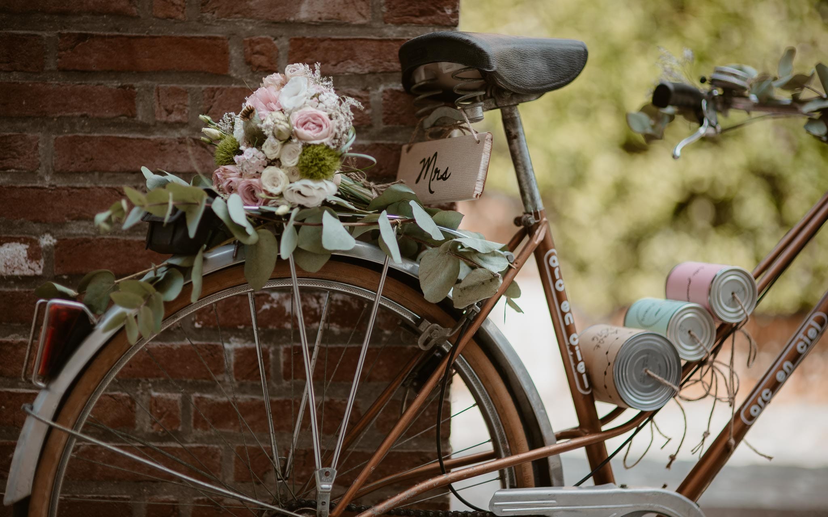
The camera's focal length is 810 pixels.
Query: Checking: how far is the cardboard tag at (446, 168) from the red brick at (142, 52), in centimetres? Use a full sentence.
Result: A string stretched from the cardboard tag at (446, 168) to the red brick at (142, 52) would measure 48.1 cm.
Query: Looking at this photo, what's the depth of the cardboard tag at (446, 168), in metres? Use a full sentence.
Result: The estimated depth of the cardboard tag at (446, 168) from the camera is 0.981 m.
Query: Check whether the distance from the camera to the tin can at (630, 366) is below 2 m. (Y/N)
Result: Y.
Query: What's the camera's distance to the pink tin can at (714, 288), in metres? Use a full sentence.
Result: The camera is separated from the pink tin can at (714, 288) by 1.066 m.
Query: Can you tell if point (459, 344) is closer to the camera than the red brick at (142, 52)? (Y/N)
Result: Y.
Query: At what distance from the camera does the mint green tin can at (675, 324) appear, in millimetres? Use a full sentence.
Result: The camera is separated from the mint green tin can at (675, 324) by 1052 mm.
